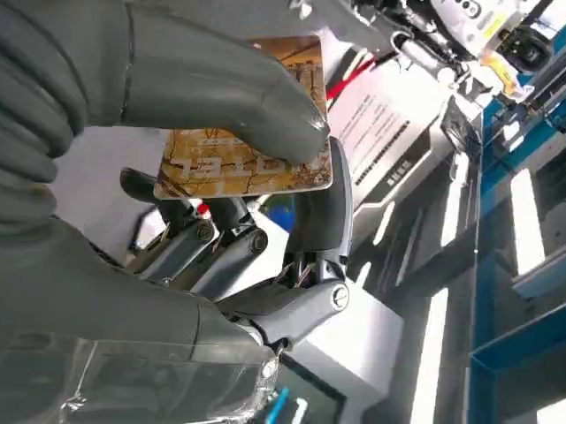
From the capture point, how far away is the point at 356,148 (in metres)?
7.54

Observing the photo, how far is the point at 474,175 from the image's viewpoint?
4143 millimetres

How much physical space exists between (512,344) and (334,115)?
5947 mm

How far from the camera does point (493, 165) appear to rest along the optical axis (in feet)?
13.64

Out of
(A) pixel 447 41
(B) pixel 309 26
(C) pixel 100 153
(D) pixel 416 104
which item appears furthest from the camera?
(D) pixel 416 104

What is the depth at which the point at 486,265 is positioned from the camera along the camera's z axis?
2850mm

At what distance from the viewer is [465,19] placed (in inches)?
63.65

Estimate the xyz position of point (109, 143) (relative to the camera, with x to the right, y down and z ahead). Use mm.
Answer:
(-1061, -422, 2452)

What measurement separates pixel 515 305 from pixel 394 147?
5.16 metres

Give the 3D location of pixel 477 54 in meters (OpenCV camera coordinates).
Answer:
(0.889, -0.724, 1.669)

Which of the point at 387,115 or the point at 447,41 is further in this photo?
the point at 387,115

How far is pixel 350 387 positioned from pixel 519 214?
2132 millimetres

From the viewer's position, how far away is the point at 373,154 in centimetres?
744.6

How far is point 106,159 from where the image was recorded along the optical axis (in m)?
2.54

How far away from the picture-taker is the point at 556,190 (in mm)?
2966

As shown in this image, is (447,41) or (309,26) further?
(309,26)

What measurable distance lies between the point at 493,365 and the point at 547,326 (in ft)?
1.40

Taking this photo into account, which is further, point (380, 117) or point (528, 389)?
point (380, 117)

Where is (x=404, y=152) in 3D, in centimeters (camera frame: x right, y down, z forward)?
(233.8, -114.6, 714.8)

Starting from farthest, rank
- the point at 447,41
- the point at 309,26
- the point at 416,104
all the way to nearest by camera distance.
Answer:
the point at 416,104, the point at 309,26, the point at 447,41

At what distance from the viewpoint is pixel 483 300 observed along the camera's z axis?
2518 millimetres

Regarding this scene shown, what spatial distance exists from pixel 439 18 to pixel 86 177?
2.17 meters

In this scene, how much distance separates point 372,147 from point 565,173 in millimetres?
4566
